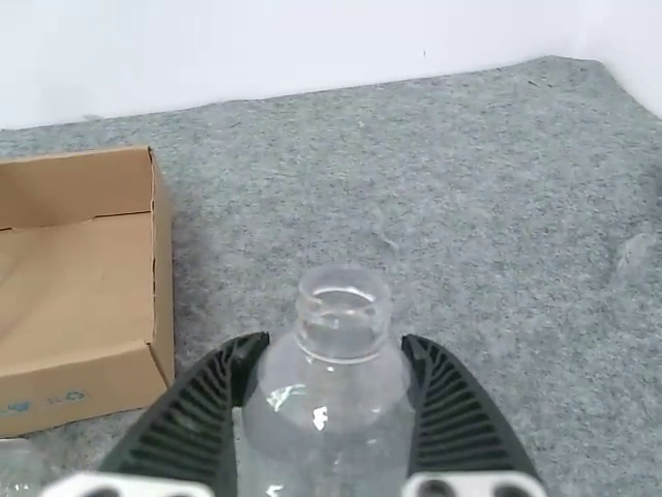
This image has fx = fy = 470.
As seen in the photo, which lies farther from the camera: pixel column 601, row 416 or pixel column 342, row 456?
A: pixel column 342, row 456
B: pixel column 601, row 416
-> B: pixel column 601, row 416
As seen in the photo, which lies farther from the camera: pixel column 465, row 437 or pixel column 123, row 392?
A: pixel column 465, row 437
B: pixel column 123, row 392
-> B: pixel column 123, row 392
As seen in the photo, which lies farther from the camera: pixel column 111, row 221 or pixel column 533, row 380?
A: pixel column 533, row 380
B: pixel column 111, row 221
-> B: pixel column 111, row 221
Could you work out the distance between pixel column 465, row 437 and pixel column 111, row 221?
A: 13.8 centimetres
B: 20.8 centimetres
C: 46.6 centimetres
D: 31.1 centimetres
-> D: 31.1 centimetres
